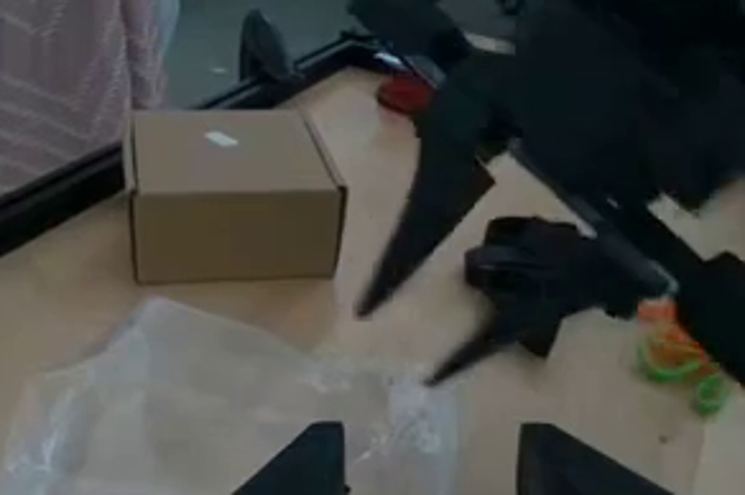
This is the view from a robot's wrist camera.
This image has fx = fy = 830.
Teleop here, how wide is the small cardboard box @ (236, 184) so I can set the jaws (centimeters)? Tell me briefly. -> The small cardboard box @ (236, 184) is roughly 10.1 centimeters across.
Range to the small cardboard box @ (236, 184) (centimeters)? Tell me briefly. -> Measured from the camera, the small cardboard box @ (236, 184) is 39.8 centimeters away.
